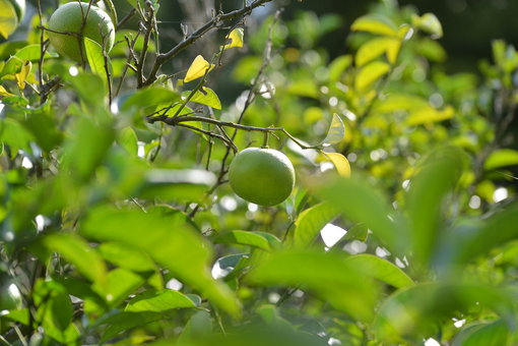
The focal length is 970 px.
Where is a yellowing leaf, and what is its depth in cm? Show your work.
Location: (374, 25)
Edges: (353, 22), (396, 30)
Size in the image = sqrt((396 - 353)**2 + (30 - 22)**2) = 44 px
True size ~ 6.3 cm
Distance = focal length * true size / size in the image = 970 * 6.3 / 44 = 138.9 cm
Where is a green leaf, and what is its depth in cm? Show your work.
Location: (163, 246)
Edges: (98, 208), (238, 305)
Size in the image = sqrt((238 - 98)**2 + (305 - 208)**2) = 170 px
True size ~ 9.8 cm
Distance = focal length * true size / size in the image = 970 * 9.8 / 170 = 55.9 cm
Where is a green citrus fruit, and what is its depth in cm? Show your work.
Location: (262, 176)
Edges: (230, 167), (294, 184)
Size in the image = sqrt((294 - 230)**2 + (184 - 167)**2) = 66 px
True size ~ 5.8 cm
Distance = focal length * true size / size in the image = 970 * 5.8 / 66 = 85.2 cm
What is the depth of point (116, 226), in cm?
55.7
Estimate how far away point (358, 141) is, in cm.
146.1
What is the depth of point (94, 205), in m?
0.56
